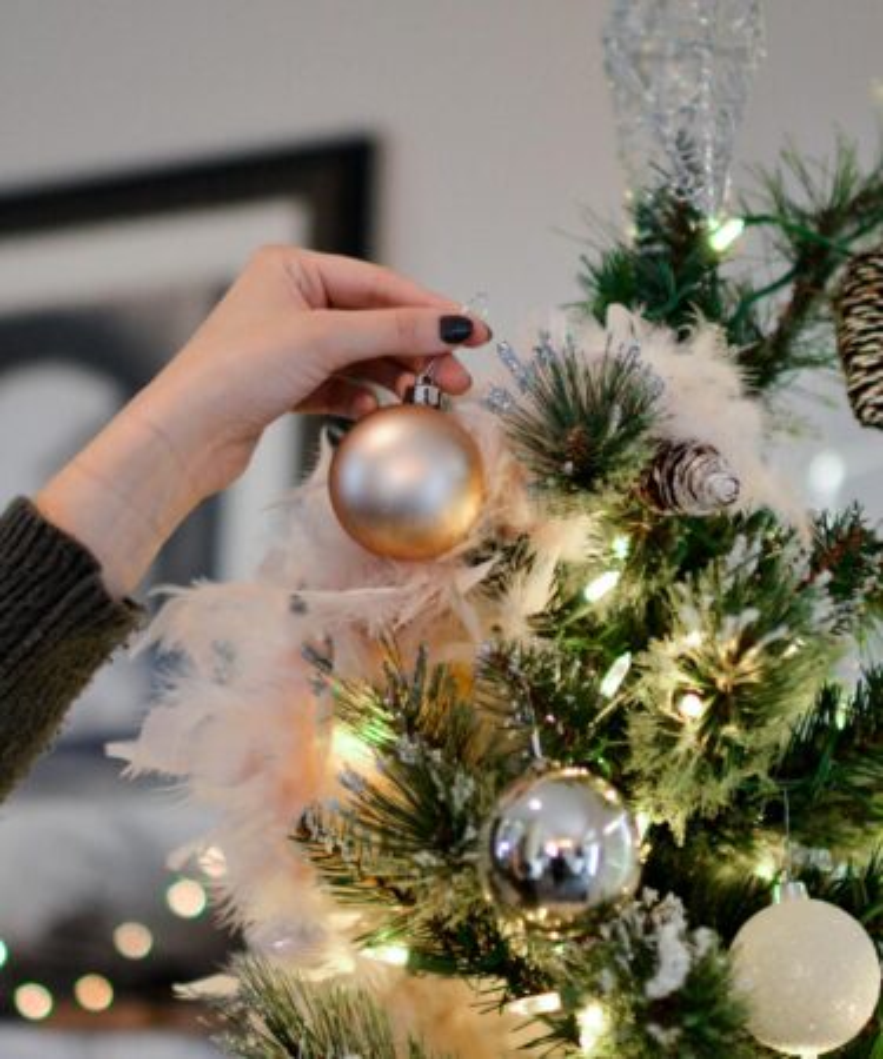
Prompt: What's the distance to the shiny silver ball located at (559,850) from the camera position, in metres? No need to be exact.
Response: Approximately 0.73 metres.

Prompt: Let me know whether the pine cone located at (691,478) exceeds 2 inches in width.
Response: no

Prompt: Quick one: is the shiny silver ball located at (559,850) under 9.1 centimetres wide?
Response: yes

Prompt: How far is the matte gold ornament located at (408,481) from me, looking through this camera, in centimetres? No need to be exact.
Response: 83 centimetres, roughly.

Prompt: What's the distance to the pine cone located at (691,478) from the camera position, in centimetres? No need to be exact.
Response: Maybe 80 centimetres.

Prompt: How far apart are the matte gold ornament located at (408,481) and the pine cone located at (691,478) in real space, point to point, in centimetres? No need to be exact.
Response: ~11 centimetres

